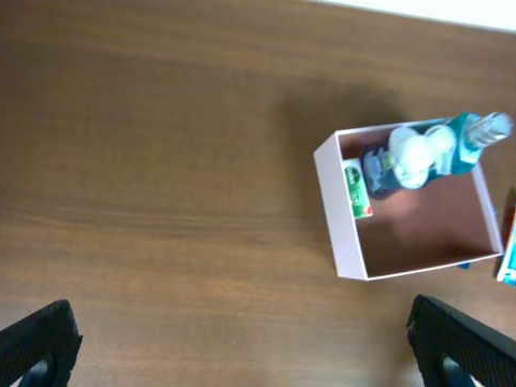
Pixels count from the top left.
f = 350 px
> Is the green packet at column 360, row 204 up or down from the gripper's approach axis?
Down.
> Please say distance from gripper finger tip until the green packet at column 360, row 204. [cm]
Roughly 44.1 centimeters.
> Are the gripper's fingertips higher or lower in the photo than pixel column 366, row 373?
Higher.
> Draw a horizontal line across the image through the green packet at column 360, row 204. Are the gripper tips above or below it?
Below.
